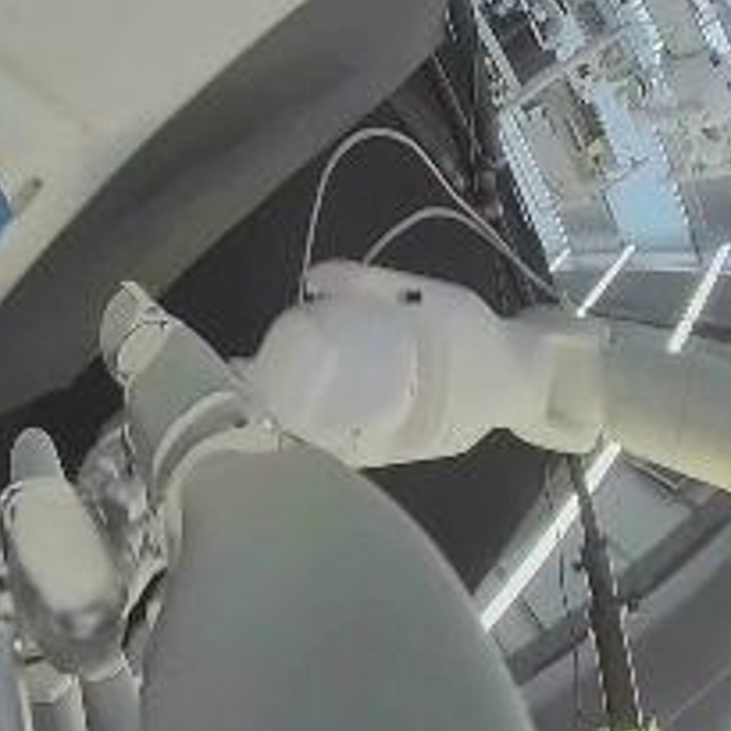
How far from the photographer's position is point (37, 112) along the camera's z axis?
0.147 m

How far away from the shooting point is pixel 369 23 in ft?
1.214

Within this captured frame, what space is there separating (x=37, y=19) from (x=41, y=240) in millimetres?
165

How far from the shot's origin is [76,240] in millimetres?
287

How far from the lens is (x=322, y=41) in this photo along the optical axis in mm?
335

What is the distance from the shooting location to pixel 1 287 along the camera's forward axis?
0.239 metres

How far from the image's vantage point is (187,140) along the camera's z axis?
1.003 feet

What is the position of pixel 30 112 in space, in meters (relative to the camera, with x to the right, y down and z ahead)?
(-0.113, -0.084, 0.144)

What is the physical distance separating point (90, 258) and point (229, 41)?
19.3 cm

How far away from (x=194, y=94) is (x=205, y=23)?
62 mm

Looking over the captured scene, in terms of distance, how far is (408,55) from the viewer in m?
0.553

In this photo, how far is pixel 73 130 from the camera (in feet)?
0.581

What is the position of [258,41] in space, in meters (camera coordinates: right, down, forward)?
(-0.049, -0.150, 0.258)

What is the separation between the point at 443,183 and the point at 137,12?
0.647 m

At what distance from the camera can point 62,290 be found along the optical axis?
0.337 meters

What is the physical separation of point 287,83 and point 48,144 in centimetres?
22.4

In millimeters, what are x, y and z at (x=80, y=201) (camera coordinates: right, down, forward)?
(-157, -85, 245)

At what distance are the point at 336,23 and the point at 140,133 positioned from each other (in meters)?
0.160
